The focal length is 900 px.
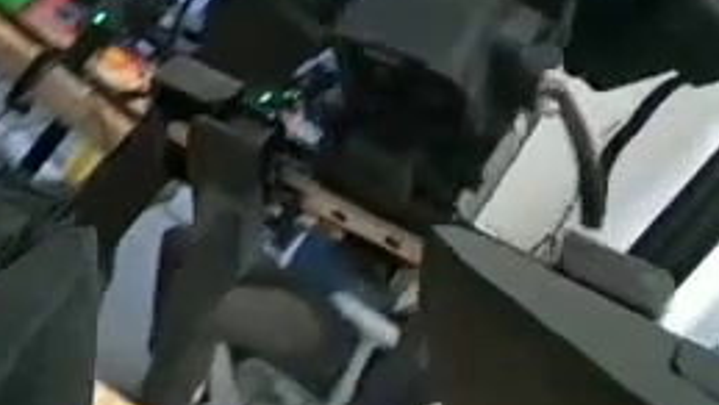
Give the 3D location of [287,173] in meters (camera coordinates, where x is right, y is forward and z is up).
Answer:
(-0.025, 0.309, 0.010)

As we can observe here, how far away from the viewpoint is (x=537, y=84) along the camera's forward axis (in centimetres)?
27.8

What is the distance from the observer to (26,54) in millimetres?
1777

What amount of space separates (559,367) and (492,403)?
0.048 feet

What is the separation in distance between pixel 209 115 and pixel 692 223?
49.7 cm

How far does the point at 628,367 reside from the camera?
0.08 meters

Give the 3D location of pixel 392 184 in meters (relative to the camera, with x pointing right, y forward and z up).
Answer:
(0.010, 0.297, 0.006)

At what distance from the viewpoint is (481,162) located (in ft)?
0.96

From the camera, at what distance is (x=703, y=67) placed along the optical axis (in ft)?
1.01

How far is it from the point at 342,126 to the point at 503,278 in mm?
211

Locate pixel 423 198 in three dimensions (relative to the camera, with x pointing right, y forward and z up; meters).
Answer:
(0.019, 0.303, 0.002)

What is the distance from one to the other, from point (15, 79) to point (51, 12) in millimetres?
294

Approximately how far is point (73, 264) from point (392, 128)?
0.696 ft

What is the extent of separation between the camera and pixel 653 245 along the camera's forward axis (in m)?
0.71

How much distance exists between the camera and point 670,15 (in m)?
0.30

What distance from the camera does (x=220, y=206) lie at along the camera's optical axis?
0.977 ft

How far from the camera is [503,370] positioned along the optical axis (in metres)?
0.09
